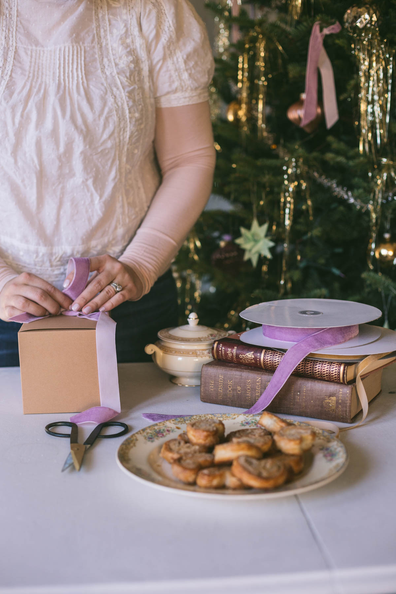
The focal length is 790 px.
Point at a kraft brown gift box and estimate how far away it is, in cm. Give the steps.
Position in the image: (58, 365)
Endpoints: (58, 315), (60, 412)
Apparent size = √((60 − 58)² + (412 − 315)²) = 97 px
Actual size ≈ 11.9 cm
Distance = focal length × actual size ÷ apparent size = 790 × 11.9 ÷ 97 = 96.9 cm
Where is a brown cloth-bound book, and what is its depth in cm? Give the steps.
Position in the image: (288, 397)
Endpoints: (200, 382), (372, 398)
Apparent size = √((372 − 200)² + (398 − 382)²) = 173 px
Actual size ≈ 20.9 cm
Distance = focal length × actual size ÷ apparent size = 790 × 20.9 ÷ 173 = 95.4 cm
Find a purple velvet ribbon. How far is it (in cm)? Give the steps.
Position in the image: (101, 347)
Endpoints: (70, 258), (110, 418)
Apparent size = √((110 − 70)² + (418 − 258)²) = 165 px
Actual size ≈ 20.3 cm
Distance = focal length × actual size ÷ apparent size = 790 × 20.3 ÷ 165 = 97.2 cm
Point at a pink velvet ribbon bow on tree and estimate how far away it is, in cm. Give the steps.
Position in the image: (326, 77)
Endpoints: (319, 20), (327, 127)
Apparent size = √((327 − 319)² + (127 − 20)²) = 107 px
Actual size ≈ 20.5 cm
Distance = focal length × actual size ÷ apparent size = 790 × 20.5 ÷ 107 = 151.4 cm
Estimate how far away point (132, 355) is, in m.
1.235
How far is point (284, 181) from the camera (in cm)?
166.1
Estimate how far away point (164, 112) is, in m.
1.204
